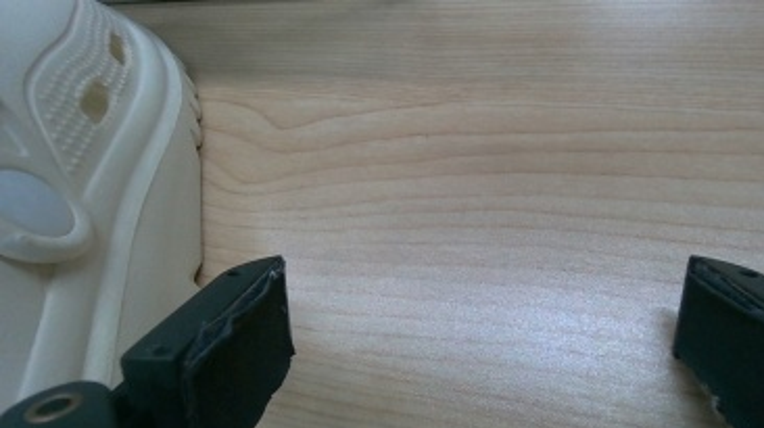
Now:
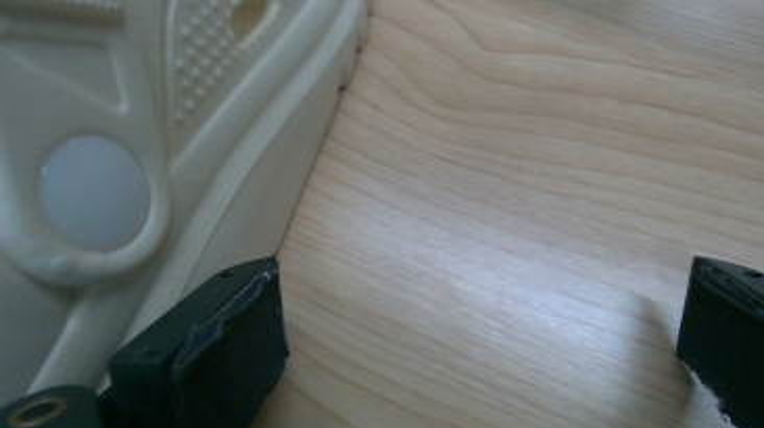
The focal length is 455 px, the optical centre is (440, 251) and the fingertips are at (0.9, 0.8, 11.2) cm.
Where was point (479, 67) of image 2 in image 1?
[274, 145]
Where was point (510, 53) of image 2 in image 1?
[299, 126]
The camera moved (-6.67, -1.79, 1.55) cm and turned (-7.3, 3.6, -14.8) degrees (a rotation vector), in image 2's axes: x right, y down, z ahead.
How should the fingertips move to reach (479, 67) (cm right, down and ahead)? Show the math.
Same point in image 1: (274, 145)
Lens distortion: small
Corrected for the turn = (274, 145) rotated by (7.3, -3.6, 14.8) degrees = (276, 33)
Parallax in x = 276 - 479 = -203 px
Pixels from centre = 276 - 440 = -164 px
Depth = (focal length * move right - pixels from centre * move ahead) / parallax = (455 * (-6.67) - (-164) * 1.55) / (-203) = (-3034.85 - (-254.2)) / (-203) = -2780.65 / (-203) = 13.7 cm
Right of the camera = (x - centre x) * depth / focal length = (479 - 440) * 13.7 / 455 = 1.2 cm
Down from the camera = (y - centre y) * depth / focal length = (67 - 251) * 13.7 / 455 = -5.5 cm
From the fingertips = (right, down, depth) - fingertips = (1.2, -5.5, 13.7) - (0.9, 0.8, 11.2) = (0.3, -6.3, 2.5) cm
Between the fingers? no
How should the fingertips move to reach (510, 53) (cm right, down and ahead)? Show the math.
Same point in image 1: (299, 126)
Lens distortion: small
Corrected for the turn = (299, 126) rotated by (7.3, -3.6, 14.8) degrees = (307, 20)
Parallax in x = 307 - 510 = -203 px
Pixels from centre = 307 - 440 = -133 px
Depth = (focal length * move right - pixels from centre * move ahead) / parallax = (455 * (-6.67) - (-133) * 1.55) / (-203) = (-3034.85 - (-206.15)) / (-203) = -2828.7 / (-203) = 13.9 cm
Right of the camera = (x - centre x) * depth / focal length = (510 - 440) * 13.9 / 455 = 2.1 cm
Down from the camera = (y - centre y) * depth / focal length = (53 - 251) * 13.9 / 455 = -6.0 cm
From the fingertips = (right, down, depth) - fingertips = (2.1, -6.0, 13.9) - (0.9, 0.8, 11.2) = (1.2, -6.8, 2.7) cm
Between the fingers? no
